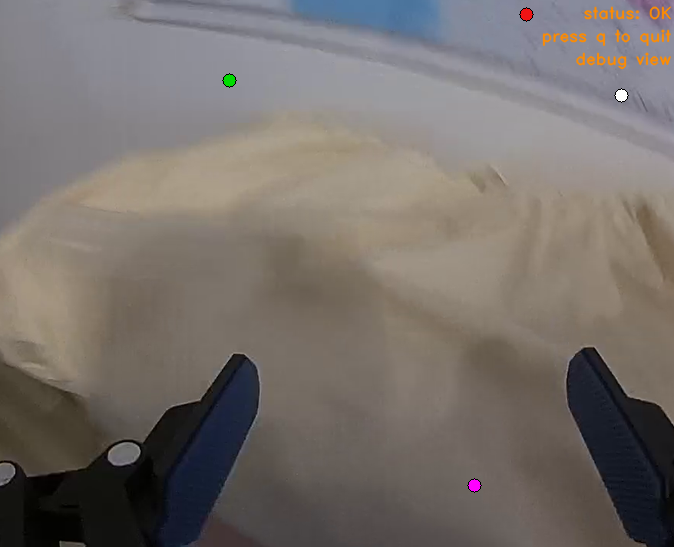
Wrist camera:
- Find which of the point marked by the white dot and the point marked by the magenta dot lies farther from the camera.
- I'd go with the point marked by the white dot.
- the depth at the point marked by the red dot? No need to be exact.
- Its depth is about 9 inches.
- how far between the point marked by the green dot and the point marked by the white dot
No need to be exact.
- My estimate is 11 inches.
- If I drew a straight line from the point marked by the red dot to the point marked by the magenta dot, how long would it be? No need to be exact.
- ~10 inches
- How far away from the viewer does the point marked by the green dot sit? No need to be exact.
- I'd say 13 inches.
